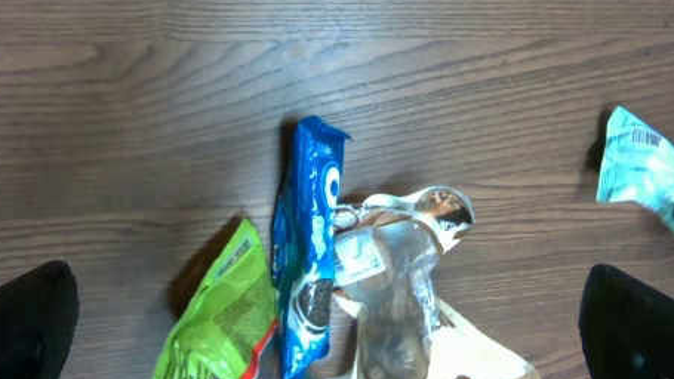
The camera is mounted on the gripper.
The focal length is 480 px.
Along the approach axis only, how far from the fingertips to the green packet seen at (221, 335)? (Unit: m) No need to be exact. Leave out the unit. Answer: 0.14
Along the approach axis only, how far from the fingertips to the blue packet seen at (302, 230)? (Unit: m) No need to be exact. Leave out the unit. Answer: 0.20
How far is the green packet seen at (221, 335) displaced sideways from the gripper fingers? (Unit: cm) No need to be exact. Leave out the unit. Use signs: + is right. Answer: -7
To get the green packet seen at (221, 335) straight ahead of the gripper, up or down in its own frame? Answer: down
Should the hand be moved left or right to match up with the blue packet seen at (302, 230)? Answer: left
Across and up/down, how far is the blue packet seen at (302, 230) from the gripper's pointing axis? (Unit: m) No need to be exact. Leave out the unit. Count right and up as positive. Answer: [-0.01, -0.15]
